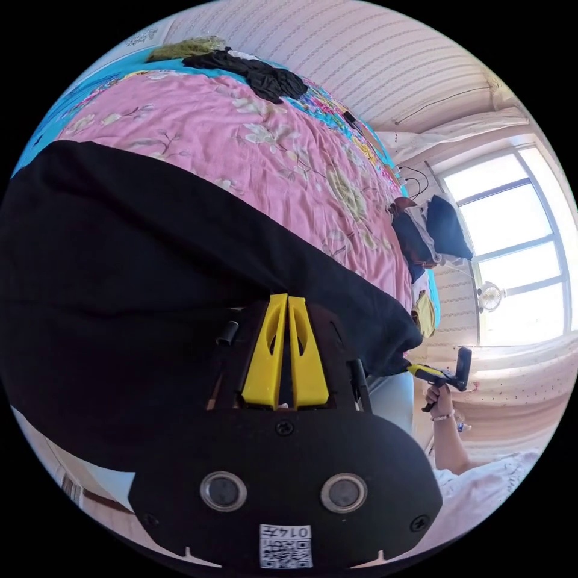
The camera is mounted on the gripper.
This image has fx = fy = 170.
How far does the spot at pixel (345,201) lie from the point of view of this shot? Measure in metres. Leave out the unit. 0.403
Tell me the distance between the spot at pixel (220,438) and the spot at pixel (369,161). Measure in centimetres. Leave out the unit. 108.1
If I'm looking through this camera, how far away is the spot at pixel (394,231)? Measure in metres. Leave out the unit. 0.567
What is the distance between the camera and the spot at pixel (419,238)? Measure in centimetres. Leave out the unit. 52.1
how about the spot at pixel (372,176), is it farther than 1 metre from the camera No.
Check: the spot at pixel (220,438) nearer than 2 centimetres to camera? No.
